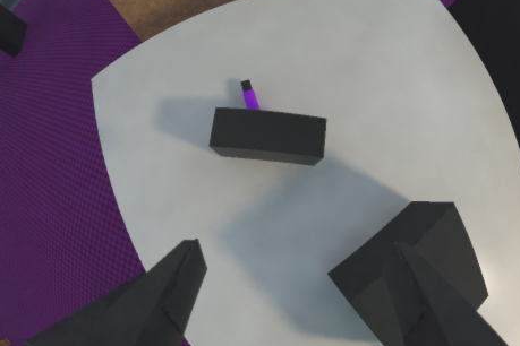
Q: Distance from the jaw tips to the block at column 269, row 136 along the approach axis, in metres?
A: The block at column 269, row 136: 0.091 m.
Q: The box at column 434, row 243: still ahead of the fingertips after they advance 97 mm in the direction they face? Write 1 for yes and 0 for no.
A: 0
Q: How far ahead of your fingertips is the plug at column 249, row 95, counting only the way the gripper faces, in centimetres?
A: Roughly 13.6 cm.
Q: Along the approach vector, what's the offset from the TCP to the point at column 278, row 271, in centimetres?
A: Close to 7.5 cm.
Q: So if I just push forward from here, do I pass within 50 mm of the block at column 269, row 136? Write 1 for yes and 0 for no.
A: 1
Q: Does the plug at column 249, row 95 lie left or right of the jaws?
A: The plug at column 249, row 95? left.
